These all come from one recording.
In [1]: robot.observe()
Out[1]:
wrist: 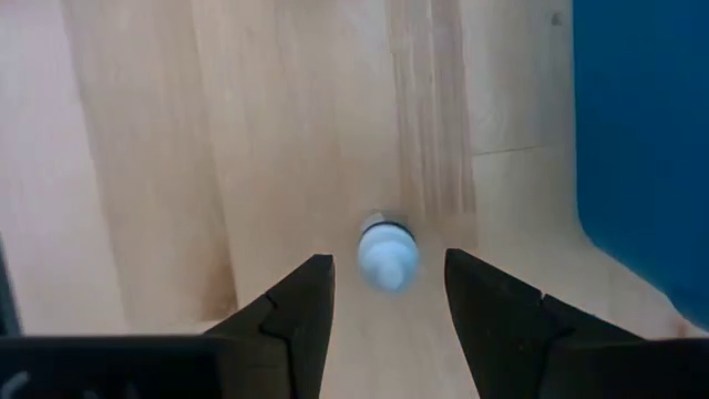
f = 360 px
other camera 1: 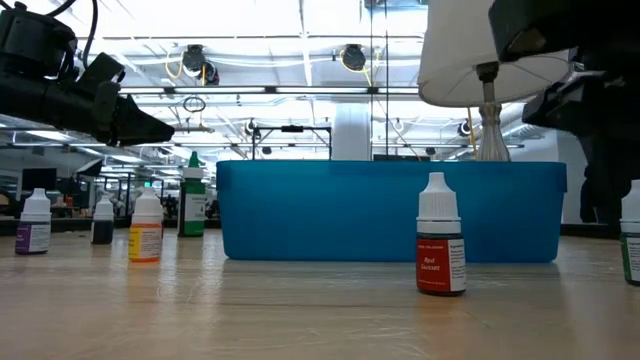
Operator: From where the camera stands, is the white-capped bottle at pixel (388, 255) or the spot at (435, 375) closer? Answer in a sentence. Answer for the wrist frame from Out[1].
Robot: The white-capped bottle at pixel (388, 255) is closest.
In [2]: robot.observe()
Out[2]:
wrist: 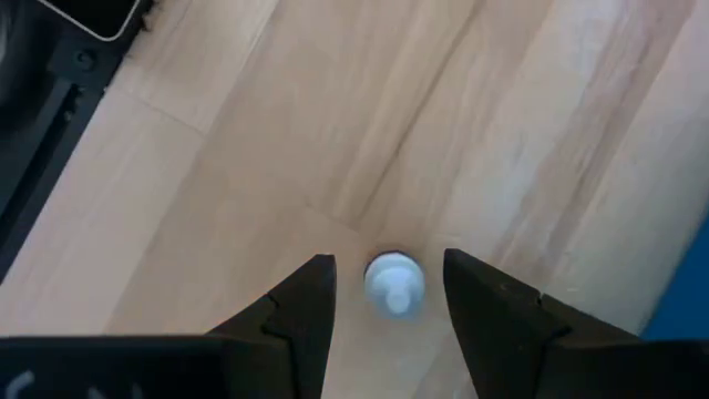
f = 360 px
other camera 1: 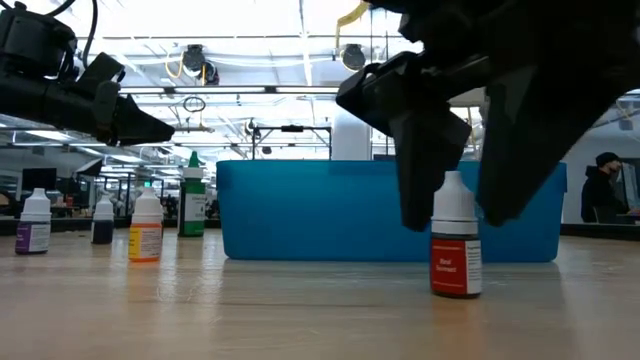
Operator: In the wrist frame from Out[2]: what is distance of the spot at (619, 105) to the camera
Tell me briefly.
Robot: 0.140 m, roughly.
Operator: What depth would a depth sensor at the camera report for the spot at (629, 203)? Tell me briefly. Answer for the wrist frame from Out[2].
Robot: Approximately 0.138 m.
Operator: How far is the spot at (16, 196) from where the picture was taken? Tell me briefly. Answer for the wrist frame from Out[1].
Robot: 0.141 m from the camera.
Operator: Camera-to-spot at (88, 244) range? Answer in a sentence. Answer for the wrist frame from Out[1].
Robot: The camera is 0.141 m from the spot at (88, 244).
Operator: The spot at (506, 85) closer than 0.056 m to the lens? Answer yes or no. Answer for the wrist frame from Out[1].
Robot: No.
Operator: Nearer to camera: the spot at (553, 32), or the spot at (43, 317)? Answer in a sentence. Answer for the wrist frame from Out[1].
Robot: The spot at (553, 32) is closest.
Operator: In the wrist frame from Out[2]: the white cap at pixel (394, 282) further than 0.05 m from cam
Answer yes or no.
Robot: Yes.
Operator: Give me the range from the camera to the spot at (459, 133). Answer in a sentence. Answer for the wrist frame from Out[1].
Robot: The camera is 0.130 m from the spot at (459, 133).
